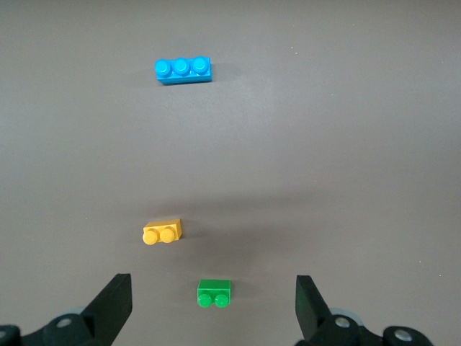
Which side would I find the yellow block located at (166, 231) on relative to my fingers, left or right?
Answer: Left
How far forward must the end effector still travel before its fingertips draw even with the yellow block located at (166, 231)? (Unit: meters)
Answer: 0.333 m
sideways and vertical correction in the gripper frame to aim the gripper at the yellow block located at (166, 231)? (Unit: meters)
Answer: Left 0.110 m and down 0.066 m
